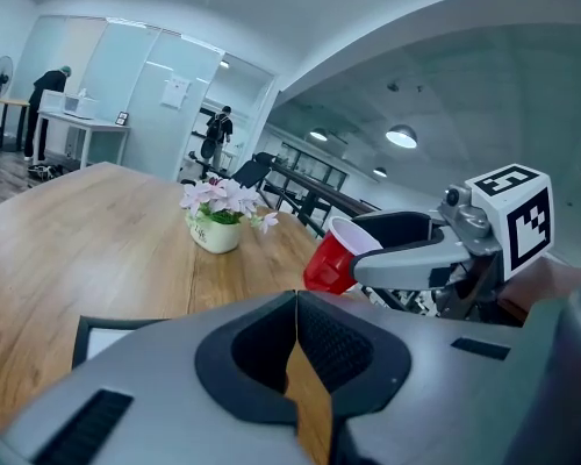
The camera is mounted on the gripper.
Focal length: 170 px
Depth estimate for pixel (357, 59), please. Measure in metres. Answer: 1.06 m.
which one closer to camera, pixel (422, 256) or pixel (285, 130)? Answer: Pixel (422, 256).
From the camera, how far is pixel (329, 123) in metres? Answer: 4.81 m.
What's the camera depth reading for pixel (280, 147) in metres? Answer: 5.26 m.
Pixel (148, 112): more than 1 m from the lens or not? Answer: Yes.
what is distance of pixel (375, 199) to the camera
Measure in metres. Answer: 5.47 m.
Estimate the real-world distance between pixel (422, 256) and pixel (357, 59). Measure in metres. Answer: 1.88 m.
In three-dimensional space, how far apart are pixel (375, 199) and pixel (329, 123) in metres? Answer: 2.94 m.
